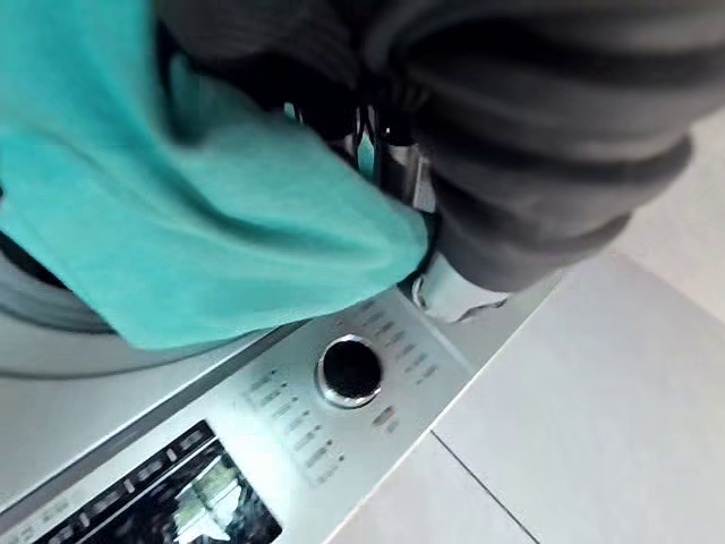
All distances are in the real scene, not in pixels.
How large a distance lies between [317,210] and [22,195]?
0.06 meters

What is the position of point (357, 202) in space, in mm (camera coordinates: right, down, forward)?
(-3, -17, 74)

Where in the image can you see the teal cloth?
[170, 228]

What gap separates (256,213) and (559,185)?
0.06 meters

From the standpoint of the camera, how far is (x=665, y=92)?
4.3 cm

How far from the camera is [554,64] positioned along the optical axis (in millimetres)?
43

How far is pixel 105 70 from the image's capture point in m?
0.06

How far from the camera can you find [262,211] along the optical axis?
0.227ft

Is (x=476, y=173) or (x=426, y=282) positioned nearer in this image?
(x=476, y=173)

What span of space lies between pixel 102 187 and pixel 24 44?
0.95 inches

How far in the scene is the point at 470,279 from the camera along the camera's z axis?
0.08 m

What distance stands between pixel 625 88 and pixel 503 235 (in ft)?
0.09

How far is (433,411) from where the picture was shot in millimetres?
231

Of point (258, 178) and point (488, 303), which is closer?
point (258, 178)

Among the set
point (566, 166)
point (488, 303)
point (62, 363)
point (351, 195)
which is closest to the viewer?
point (566, 166)

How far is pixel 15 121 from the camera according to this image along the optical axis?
0.194ft

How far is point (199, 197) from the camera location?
0.221ft

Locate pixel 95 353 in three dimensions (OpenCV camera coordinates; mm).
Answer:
(-121, 31, 151)
